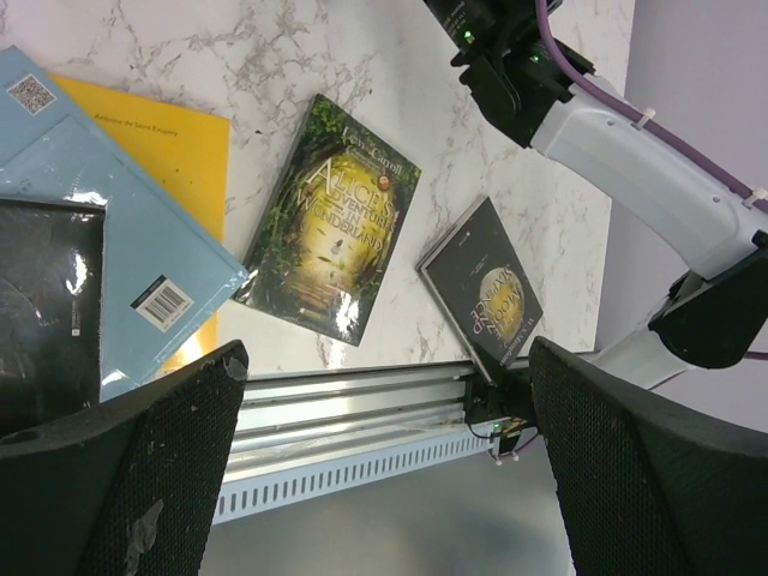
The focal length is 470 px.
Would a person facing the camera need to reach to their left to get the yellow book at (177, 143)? no
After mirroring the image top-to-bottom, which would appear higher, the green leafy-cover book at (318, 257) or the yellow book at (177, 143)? the green leafy-cover book
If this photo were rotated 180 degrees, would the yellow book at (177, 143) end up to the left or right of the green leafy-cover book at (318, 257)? right
